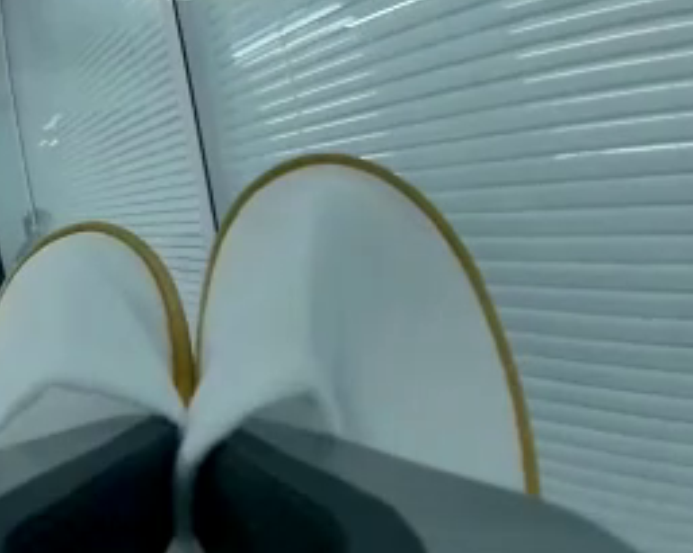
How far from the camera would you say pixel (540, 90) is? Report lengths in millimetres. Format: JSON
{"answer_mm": 330}
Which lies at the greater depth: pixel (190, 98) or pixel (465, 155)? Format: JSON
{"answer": "pixel (190, 98)"}
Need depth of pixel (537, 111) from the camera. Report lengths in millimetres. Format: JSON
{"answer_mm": 337}
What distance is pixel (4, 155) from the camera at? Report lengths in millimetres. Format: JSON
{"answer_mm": 1250}
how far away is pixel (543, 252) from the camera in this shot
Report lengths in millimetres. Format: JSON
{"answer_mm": 374}
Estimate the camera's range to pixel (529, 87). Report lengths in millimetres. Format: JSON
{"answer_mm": 333}
